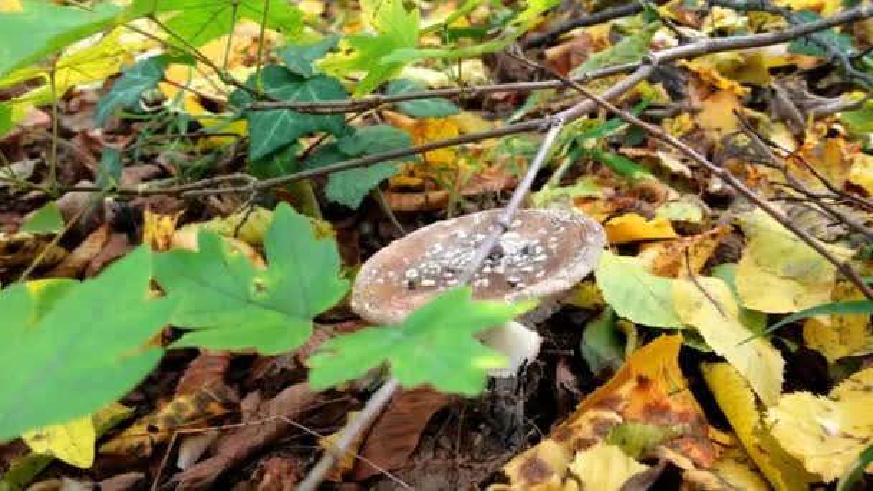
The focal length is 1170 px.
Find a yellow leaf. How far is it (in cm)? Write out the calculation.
Location: (730, 333)
Edge pixels: (682, 279), (780, 391)
Size in the image = √((780 − 682)² + (391 − 279)²) = 149 px
Physical size ≈ 4.8 cm
Distance from the camera = focal length × physical size / size in the image = 1170 × 4.8 / 149 = 37.7 cm
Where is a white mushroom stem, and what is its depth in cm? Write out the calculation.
Location: (513, 346)
Edge pixels: (488, 371), (537, 333)
Size in the image = √((537 − 488)² + (371 − 333)²) = 62 px
Physical size ≈ 2.1 cm
Distance from the camera = focal length × physical size / size in the image = 1170 × 2.1 / 62 = 39.6 cm
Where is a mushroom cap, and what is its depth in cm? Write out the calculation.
Location: (504, 272)
Edge pixels: (352, 289), (605, 237)
Size in the image = √((605 − 352)² + (289 − 237)²) = 258 px
Physical size ≈ 8.7 cm
Distance from the camera = focal length × physical size / size in the image = 1170 × 8.7 / 258 = 39.5 cm
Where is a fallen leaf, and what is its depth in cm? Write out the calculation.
Location: (171, 421)
Edge pixels: (101, 452), (233, 391)
Size in the image = √((233 − 101)² + (452 − 391)²) = 145 px
Physical size ≈ 5.2 cm
Distance from the camera = focal length × physical size / size in the image = 1170 × 5.2 / 145 = 42.0 cm
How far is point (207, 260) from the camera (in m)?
0.29
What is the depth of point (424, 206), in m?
0.51
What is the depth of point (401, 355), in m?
0.26
